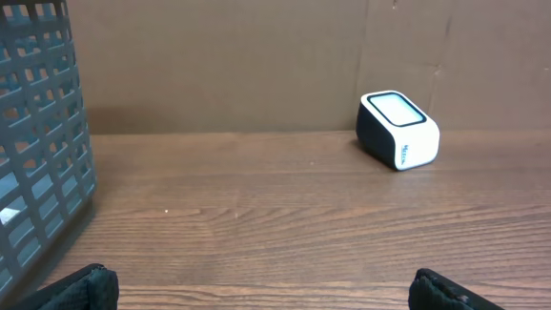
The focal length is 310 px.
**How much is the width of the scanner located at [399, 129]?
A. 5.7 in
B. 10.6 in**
A.

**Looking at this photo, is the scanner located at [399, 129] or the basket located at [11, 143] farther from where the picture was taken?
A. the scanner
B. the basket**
A.

